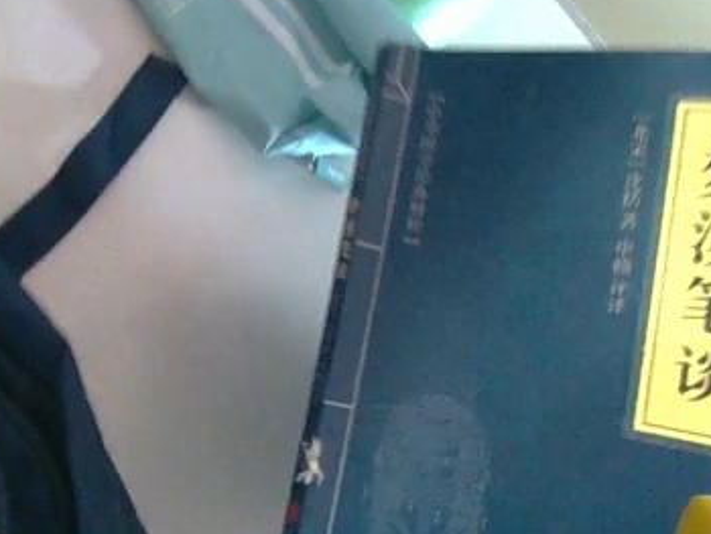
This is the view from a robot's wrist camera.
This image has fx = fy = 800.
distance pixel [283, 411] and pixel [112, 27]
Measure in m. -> Roughly 0.208 m
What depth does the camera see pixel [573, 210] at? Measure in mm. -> Roughly 235 mm
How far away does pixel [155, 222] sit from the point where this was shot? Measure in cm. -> Roughly 36.9 cm
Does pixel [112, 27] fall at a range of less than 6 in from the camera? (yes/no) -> No
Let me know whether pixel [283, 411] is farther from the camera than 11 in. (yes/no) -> Yes
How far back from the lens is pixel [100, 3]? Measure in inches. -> Roughly 15.3 in
